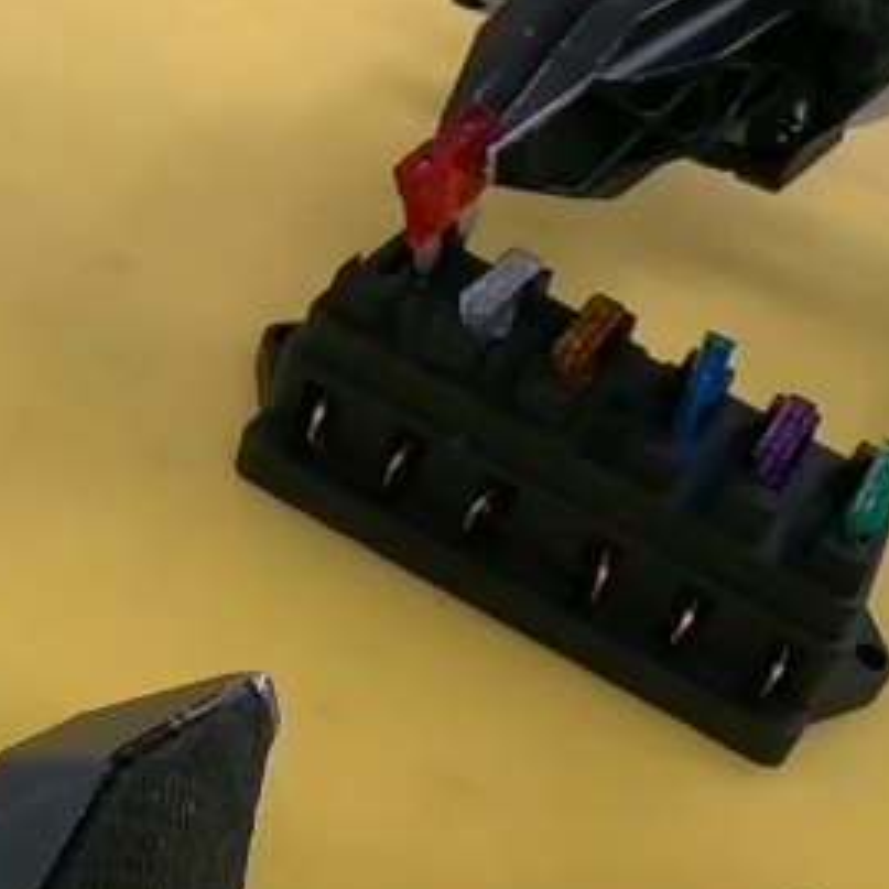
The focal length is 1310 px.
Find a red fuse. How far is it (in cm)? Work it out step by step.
Position in the image: (434, 176)
Edges: (404, 222), (493, 111)
Size in the image = sqrt((493 - 404)^2 + (222 - 111)^2) = 142 px
Actual size: about 2.1 cm
Depth = focal length * actual size / size in the image = 1310 * 2.1 / 142 = 19.4 cm
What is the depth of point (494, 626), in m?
0.202
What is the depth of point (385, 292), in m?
0.188
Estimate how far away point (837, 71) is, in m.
0.231
